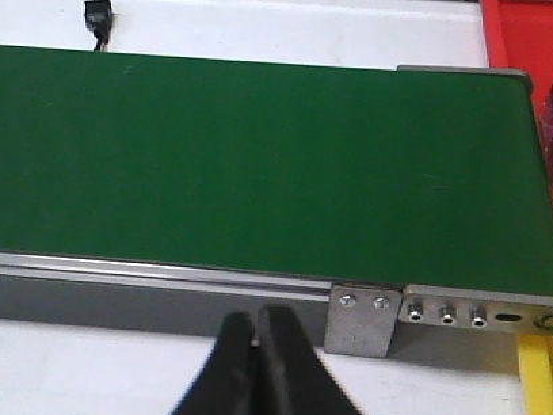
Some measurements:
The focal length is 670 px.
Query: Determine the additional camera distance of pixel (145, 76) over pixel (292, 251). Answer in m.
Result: 0.072 m
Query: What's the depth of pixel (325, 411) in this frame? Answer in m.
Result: 0.081 m
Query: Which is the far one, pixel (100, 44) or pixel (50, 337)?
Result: pixel (100, 44)
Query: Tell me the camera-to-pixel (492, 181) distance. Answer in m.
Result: 0.349 m
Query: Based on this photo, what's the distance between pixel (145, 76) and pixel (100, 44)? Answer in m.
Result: 0.144 m
